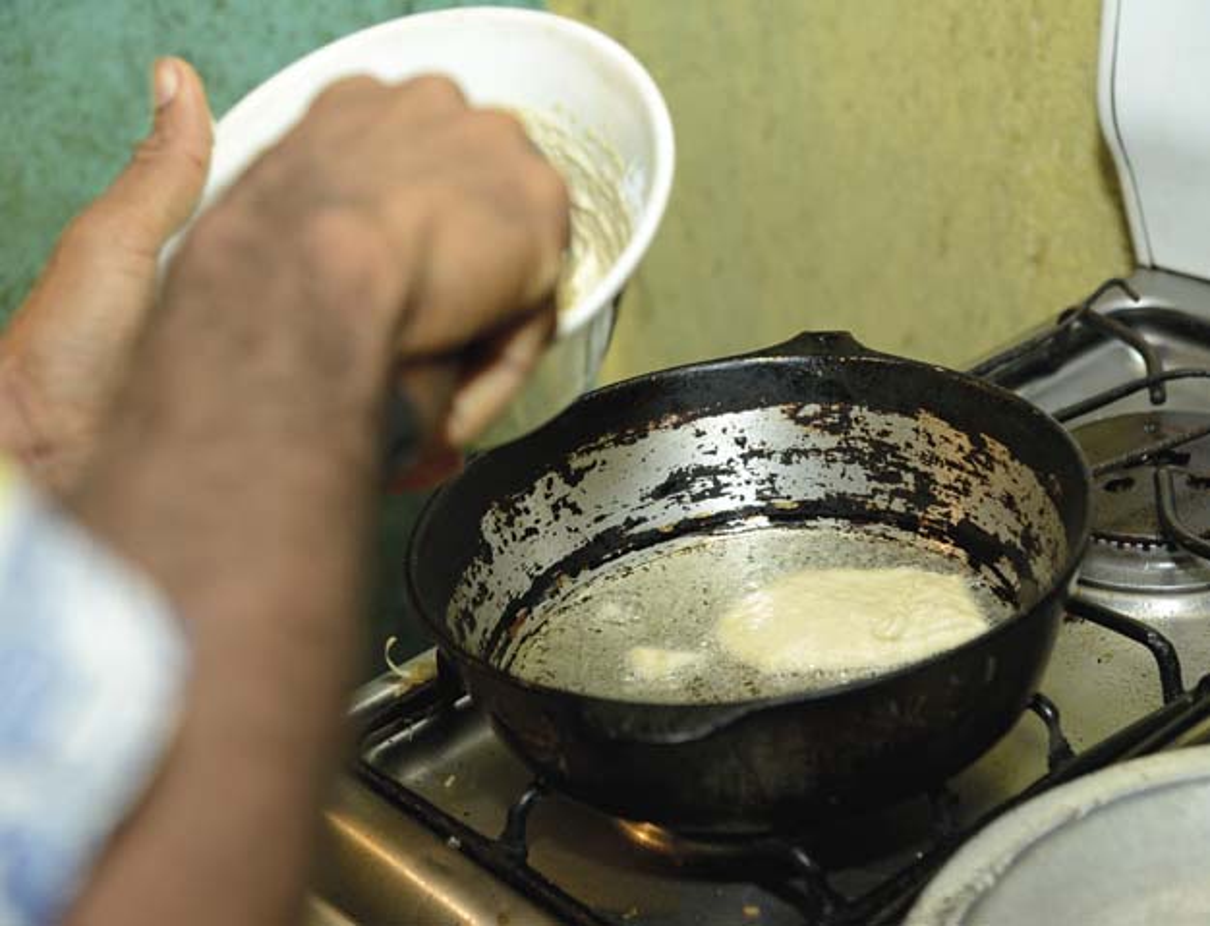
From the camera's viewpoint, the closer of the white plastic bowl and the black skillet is the white plastic bowl.
